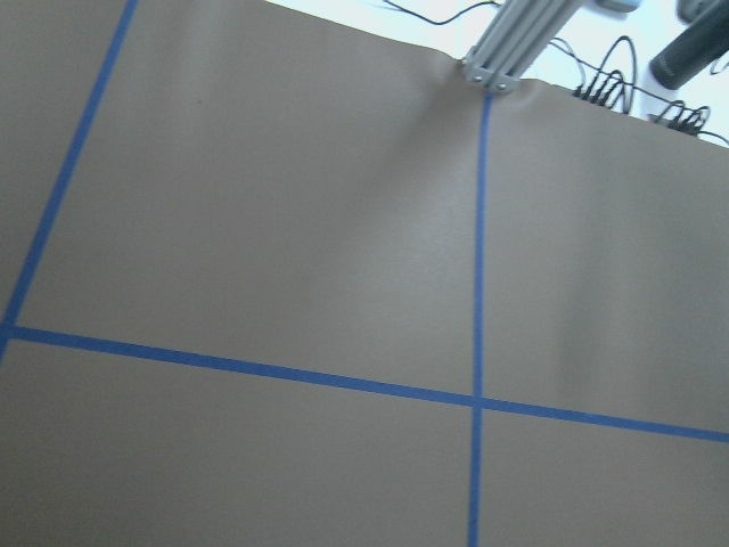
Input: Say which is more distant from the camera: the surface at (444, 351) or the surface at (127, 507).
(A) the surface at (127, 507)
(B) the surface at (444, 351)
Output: (B)
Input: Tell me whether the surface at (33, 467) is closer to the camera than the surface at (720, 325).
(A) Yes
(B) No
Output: (A)
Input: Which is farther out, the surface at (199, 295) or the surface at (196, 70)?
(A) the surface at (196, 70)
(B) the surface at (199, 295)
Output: (A)
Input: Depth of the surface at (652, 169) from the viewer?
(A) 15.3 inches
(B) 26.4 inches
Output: (B)
